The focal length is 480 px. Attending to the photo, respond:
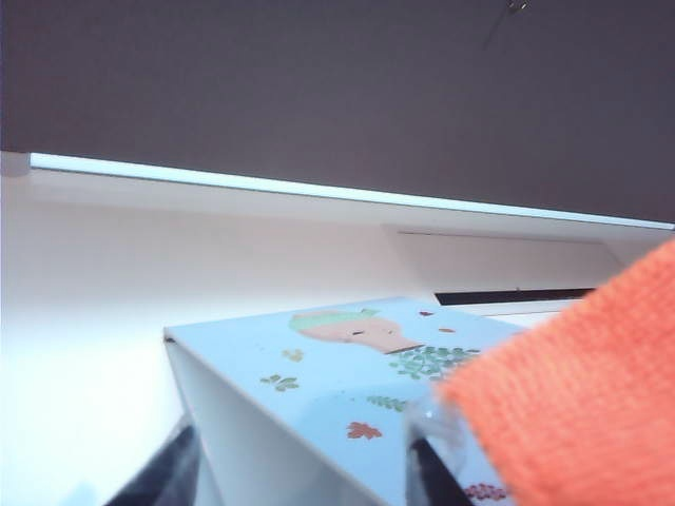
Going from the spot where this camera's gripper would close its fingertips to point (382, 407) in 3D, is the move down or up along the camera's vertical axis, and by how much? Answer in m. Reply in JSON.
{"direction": "down", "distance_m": 0.023}

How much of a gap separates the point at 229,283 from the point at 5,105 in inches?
6.79

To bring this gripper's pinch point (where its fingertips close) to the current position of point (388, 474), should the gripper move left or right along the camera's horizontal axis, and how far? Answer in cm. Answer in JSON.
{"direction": "right", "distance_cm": 2.2}

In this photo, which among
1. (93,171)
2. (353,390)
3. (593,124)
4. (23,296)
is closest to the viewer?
(353,390)

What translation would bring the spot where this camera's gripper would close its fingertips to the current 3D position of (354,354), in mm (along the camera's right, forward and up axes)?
(14, 156, -15)

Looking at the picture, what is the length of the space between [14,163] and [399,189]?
319 millimetres

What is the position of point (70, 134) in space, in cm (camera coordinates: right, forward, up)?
(-18.3, 31.8, 7.9)

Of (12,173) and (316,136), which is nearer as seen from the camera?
(12,173)

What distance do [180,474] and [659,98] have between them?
60.7 centimetres

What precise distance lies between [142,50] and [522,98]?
12.80 inches

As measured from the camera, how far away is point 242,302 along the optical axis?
33.4 cm

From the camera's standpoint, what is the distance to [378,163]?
44.4cm

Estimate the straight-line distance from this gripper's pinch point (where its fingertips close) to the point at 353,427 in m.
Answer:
0.082

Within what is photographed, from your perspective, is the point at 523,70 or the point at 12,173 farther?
the point at 523,70

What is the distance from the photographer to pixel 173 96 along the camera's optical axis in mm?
323

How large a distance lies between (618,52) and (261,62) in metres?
0.335

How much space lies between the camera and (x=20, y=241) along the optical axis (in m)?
0.294

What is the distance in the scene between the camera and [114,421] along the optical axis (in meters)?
0.245

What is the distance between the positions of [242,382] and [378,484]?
0.094 m

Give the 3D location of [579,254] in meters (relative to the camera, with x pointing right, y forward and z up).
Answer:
(0.299, 0.617, 0.000)

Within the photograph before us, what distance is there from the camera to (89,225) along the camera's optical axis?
32.5 cm

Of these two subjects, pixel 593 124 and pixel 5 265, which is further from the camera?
pixel 593 124

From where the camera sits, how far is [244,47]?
31.4cm

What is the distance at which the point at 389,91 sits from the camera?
1.259 feet

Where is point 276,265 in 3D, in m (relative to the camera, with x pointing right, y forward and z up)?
(-0.055, 0.374, -0.008)

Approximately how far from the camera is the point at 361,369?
23.0 centimetres

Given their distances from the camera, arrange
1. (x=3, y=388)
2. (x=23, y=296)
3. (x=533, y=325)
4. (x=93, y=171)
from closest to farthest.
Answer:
(x=3, y=388) → (x=23, y=296) → (x=93, y=171) → (x=533, y=325)
